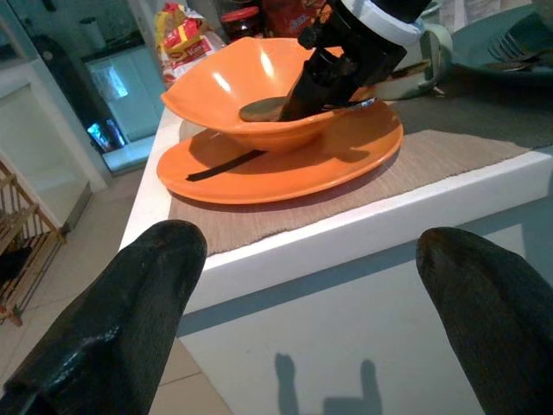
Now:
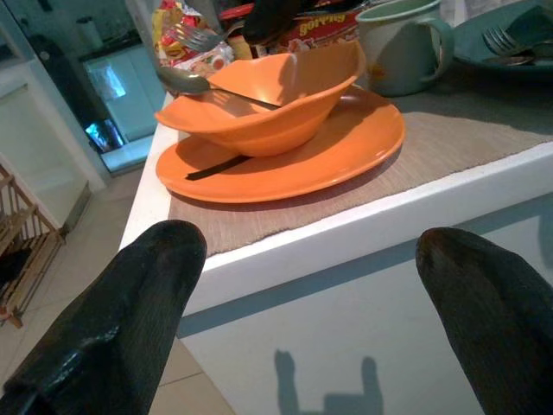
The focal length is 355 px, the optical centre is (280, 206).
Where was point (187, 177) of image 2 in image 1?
[188, 178]
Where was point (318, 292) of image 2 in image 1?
[315, 293]
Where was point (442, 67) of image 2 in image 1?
[440, 72]
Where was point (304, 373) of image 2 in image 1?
[301, 374]
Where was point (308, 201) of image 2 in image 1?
[306, 202]
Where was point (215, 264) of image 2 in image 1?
[214, 264]
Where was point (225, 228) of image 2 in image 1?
[224, 229]
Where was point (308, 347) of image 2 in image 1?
[305, 347]
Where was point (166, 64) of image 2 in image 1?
[168, 66]
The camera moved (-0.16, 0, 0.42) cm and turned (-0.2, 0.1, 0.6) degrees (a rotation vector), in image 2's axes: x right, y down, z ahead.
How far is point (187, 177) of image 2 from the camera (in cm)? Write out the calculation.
Same point in image 1: (188, 178)
Lens distortion: small
With the camera's turn undone = (188, 178) rotated by (0.2, -0.1, -0.6) degrees = (187, 178)
Shift in y = 178 − 177 = 1 px, too small to triangulate
Depth ≈ 31.8 cm
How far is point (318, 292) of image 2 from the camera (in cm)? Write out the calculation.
Same point in image 1: (315, 293)
Lens distortion: small
With the camera's turn undone = (315, 293) rotated by (0.2, -0.1, -0.6) degrees = (315, 291)
Shift in x = 315 − 318 = -3 px, too small to triangulate
Depth ≈ 28.0 cm
